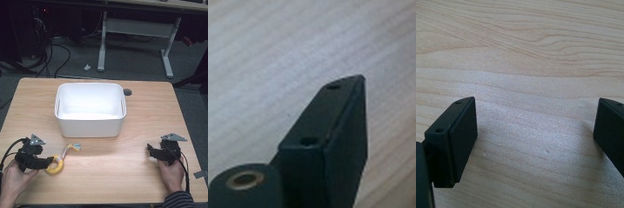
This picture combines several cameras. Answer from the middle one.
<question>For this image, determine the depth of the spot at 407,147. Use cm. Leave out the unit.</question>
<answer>14.1</answer>
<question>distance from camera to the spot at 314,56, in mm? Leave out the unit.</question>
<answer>158</answer>
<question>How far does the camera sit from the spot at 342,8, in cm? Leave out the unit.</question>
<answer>15.9</answer>
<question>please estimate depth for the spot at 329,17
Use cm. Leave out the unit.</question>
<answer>16.0</answer>
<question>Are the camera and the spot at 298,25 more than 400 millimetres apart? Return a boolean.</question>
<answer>False</answer>
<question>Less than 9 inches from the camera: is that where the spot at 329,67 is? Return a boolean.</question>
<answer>True</answer>
